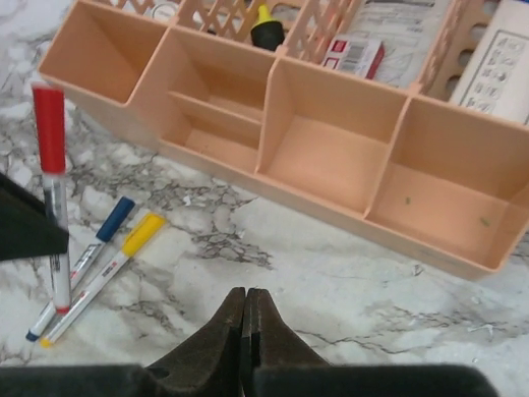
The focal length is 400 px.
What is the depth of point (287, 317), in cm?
29.0
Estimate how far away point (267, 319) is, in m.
0.108
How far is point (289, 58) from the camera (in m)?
0.232
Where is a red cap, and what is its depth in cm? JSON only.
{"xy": [48, 99], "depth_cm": 16.4}
